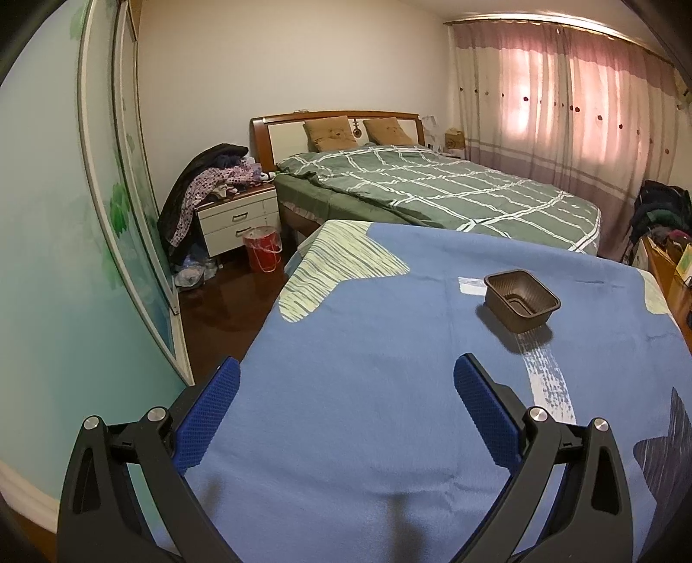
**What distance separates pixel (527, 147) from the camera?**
2.14 m

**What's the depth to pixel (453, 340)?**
0.21 m

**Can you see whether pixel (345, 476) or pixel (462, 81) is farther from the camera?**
pixel (462, 81)

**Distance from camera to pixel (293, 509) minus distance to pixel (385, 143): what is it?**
-2.13 m

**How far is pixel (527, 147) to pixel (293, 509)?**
3.35 m

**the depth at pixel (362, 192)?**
1.23 m

